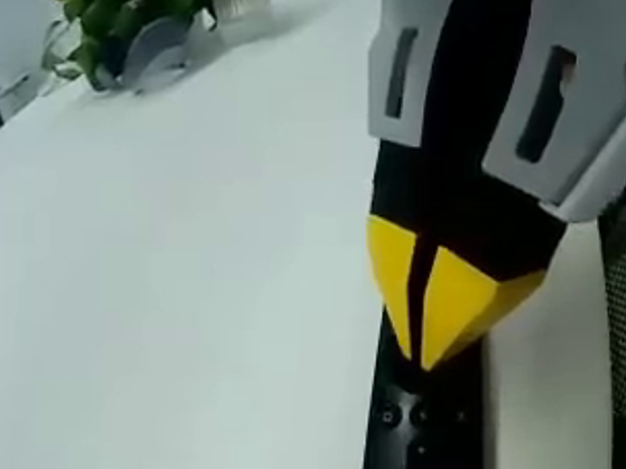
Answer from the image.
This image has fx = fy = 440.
Operator: Report the depth value at the point at (354, 302). In mm, please. Use a full sentence.
Robot: Relative to the camera, the point at (354, 302) sits at a depth of 186 mm.
Operator: Report the depth value at the point at (279, 439). In mm, please. Use a full sentence.
Robot: Relative to the camera, the point at (279, 439) sits at a depth of 147 mm.
Operator: Report the depth value at the point at (544, 151). In mm, please. Use a full sentence.
Robot: Relative to the camera, the point at (544, 151) sits at a depth of 89 mm.
Operator: Report the depth value at the point at (131, 391). In mm, please. Use a full sentence.
Robot: Relative to the camera, the point at (131, 391) sits at a depth of 179 mm.
Operator: Report the depth value at the point at (379, 116). In mm, please. Use a full sentence.
Robot: Relative to the camera, the point at (379, 116) sits at a depth of 130 mm.
